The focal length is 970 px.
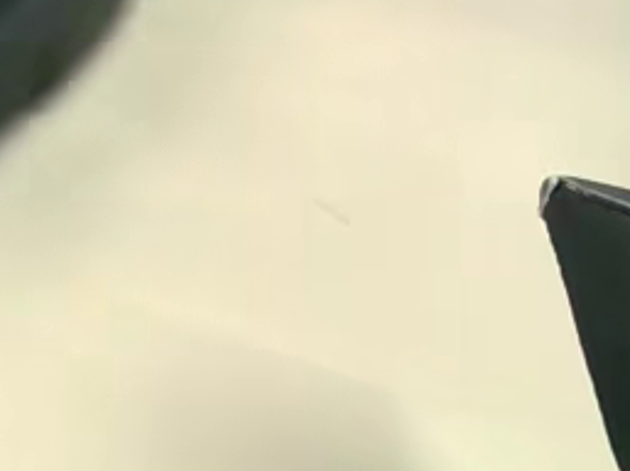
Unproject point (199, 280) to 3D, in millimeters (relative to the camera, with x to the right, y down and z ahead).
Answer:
(-19, 7, 158)

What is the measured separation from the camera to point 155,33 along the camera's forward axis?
213 millimetres

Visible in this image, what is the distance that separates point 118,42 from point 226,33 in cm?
2.5

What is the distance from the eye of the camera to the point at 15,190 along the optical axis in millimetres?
168

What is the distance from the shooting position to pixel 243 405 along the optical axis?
0.141m

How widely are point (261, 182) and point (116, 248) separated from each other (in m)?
0.032

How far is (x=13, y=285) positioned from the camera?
0.497ft

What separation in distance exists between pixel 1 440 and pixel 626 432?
0.259 ft

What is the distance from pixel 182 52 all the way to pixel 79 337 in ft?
0.277

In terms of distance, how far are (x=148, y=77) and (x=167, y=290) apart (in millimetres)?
63

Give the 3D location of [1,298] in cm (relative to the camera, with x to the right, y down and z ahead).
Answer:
(-4.9, 1.0, 14.9)

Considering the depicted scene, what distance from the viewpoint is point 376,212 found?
0.178m

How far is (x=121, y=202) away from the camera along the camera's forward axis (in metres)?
0.170

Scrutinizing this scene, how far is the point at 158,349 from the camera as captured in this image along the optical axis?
146 millimetres

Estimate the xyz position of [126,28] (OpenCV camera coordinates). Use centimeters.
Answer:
(-4.2, -4.7, 21.4)

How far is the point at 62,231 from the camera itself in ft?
0.534

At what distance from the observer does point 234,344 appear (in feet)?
0.490
